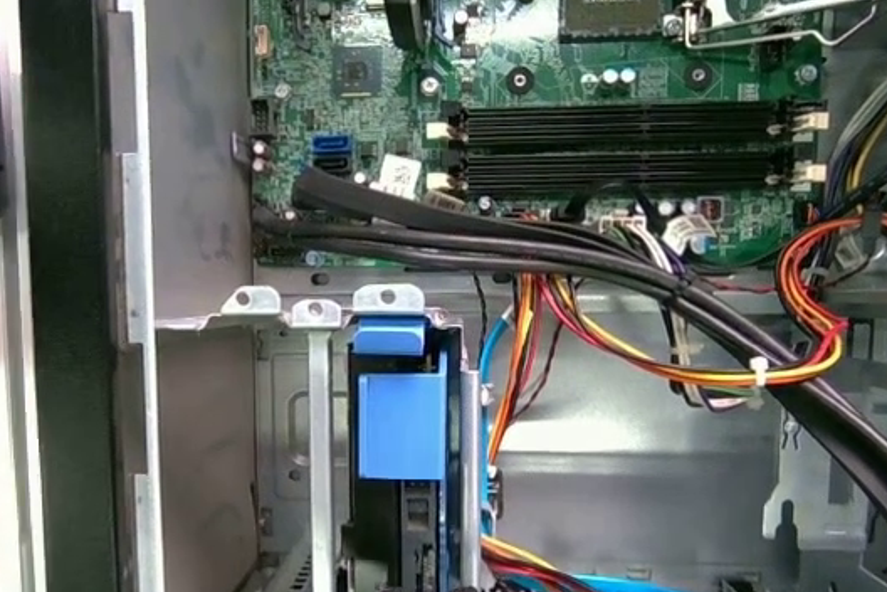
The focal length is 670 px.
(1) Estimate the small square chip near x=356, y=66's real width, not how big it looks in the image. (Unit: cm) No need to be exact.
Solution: 2 cm.
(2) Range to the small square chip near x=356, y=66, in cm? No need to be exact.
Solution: 29 cm.
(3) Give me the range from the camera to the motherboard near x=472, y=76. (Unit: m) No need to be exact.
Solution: 0.29 m.
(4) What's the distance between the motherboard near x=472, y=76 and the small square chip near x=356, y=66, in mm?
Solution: 52 mm.
